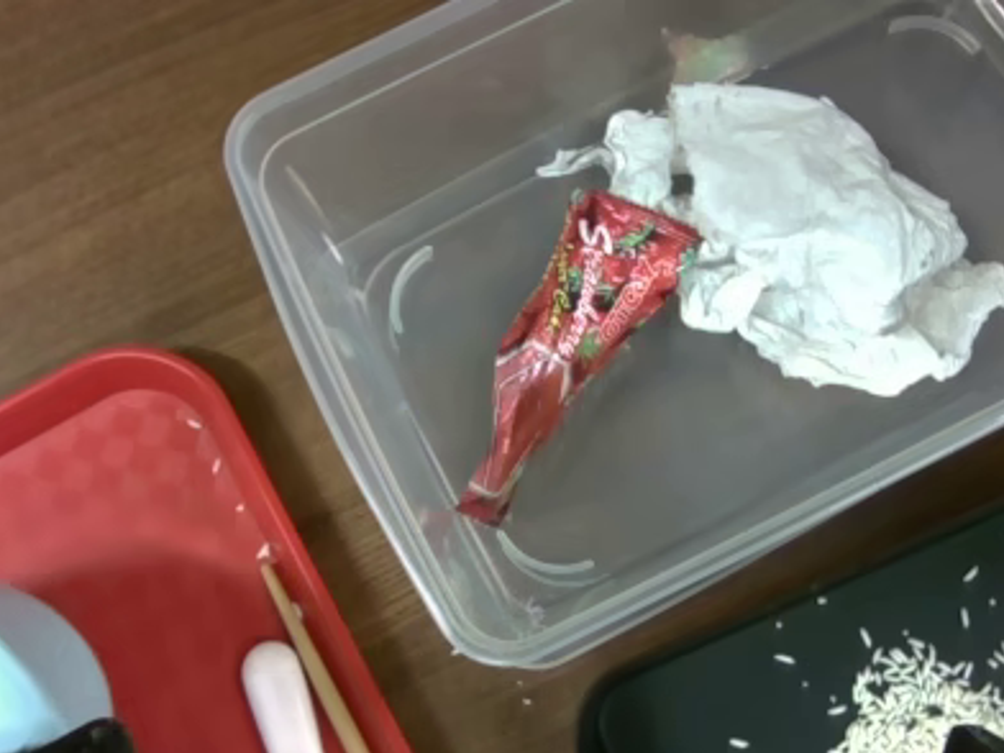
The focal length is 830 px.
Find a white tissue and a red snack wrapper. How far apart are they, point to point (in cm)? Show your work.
White tissue: pixel (831, 272), depth ≈ 27.4 cm
Red snack wrapper: pixel (626, 247), depth ≈ 31.6 cm
Gap across the image ≈ 6.6 cm
Depth gap = 31.6 - 27.4 = 4.2 cm
Distance = sqrt(gap across the image^2 + depth gap^2) = sqrt(6.6^2 + 4.2^2) = 7.8 cm
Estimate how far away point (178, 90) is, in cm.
36.7
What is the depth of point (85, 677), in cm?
28.5
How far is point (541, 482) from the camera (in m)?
0.325
